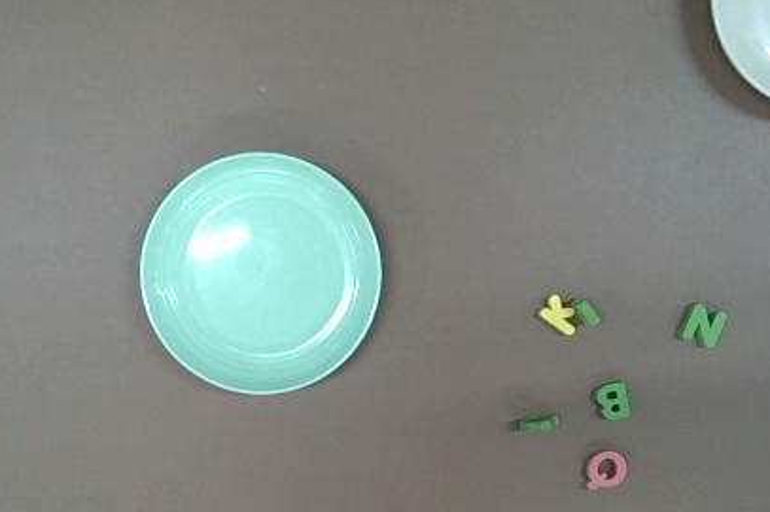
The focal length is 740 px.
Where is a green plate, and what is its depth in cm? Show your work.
Position in the image: (262, 256)
Edges: (140, 273), (381, 273)
Apparent span = 381 - 140 = 241 px
Real span ≈ 19.9 cm
Depth = focal length × real span / apparent span = 740 × 19.9 / 241 = 61.1 cm
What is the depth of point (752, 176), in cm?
61.3
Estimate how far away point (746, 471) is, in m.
0.642
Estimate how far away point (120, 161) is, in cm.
62.3
